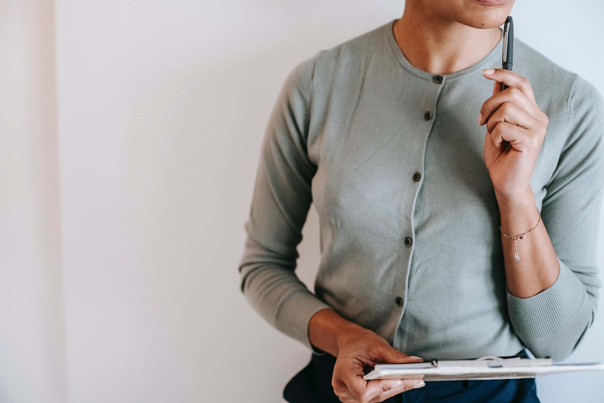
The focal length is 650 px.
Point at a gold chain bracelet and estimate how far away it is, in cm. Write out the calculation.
Position in the image: (520, 237)
Endpoints: (514, 259), (540, 210)
Size in the image = sqrt((540 - 514)^2 + (259 - 210)^2) = 55 px
True size ≈ 6.9 cm
Depth = focal length * true size / size in the image = 650 * 6.9 / 55 = 81.5 cm
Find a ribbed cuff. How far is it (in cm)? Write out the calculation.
Position in the image: (548, 306)
Endpoints: (514, 327), (583, 285)
Size in the image = sqrt((583 - 514)^2 + (327 - 285)^2) = 81 px
True size ≈ 10.4 cm
Depth = focal length * true size / size in the image = 650 * 10.4 / 81 = 83.5 cm
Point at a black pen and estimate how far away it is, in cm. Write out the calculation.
Position in the image: (508, 46)
Endpoints: (504, 89), (510, 16)
Size in the image = sqrt((510 - 504)^2 + (89 - 16)^2) = 73 px
True size ≈ 8.6 cm
Depth = focal length * true size / size in the image = 650 * 8.6 / 73 = 76.6 cm
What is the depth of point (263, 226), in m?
1.003
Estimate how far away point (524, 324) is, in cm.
84.5
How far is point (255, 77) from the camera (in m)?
1.143
